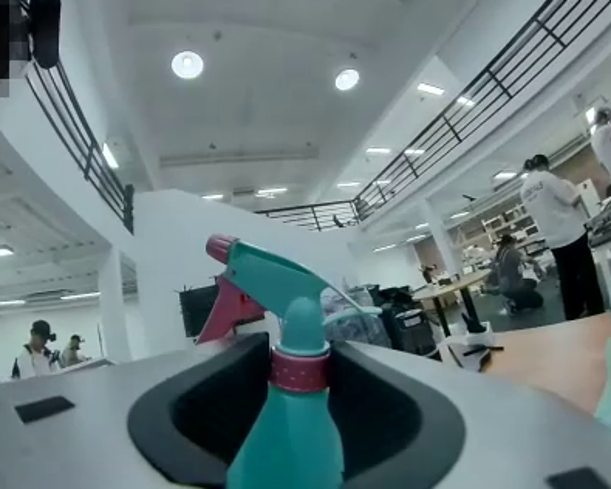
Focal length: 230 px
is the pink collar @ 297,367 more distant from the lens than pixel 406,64 no
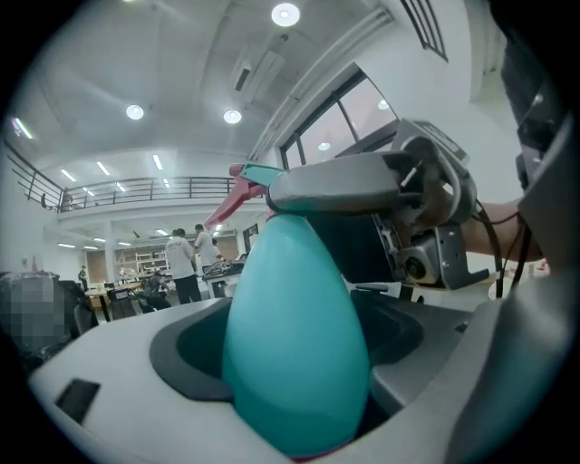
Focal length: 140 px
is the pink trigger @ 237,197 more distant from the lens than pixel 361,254 yes
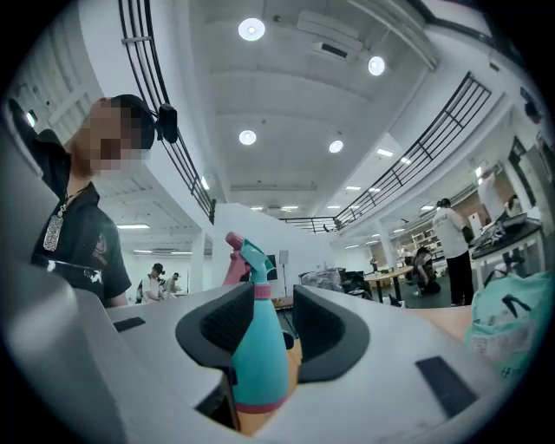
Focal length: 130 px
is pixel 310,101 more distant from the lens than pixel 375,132 no
